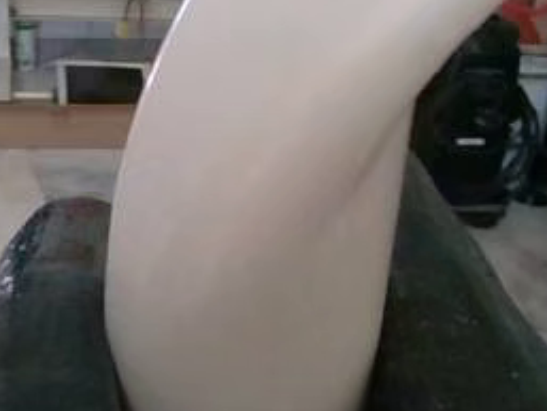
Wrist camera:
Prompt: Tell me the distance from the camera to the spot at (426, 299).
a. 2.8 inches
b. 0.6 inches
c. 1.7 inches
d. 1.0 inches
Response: a

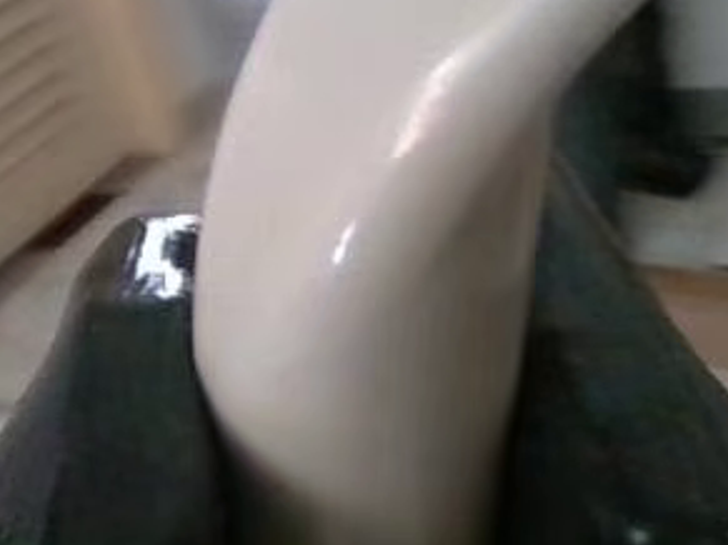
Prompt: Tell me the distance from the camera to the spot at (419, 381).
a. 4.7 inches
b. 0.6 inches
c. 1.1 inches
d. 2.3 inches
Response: d

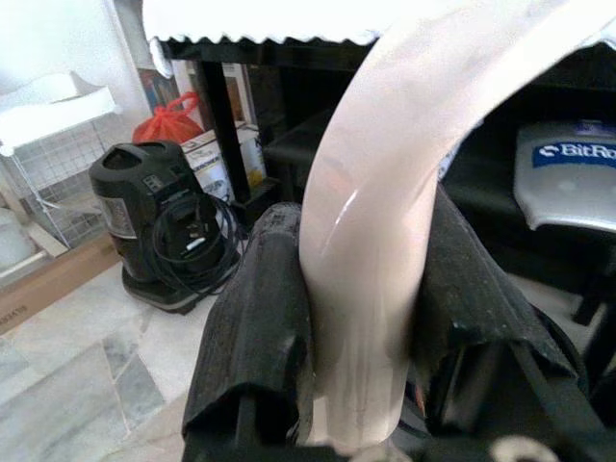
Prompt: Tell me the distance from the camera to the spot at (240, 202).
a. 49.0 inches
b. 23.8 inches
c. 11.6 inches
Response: a

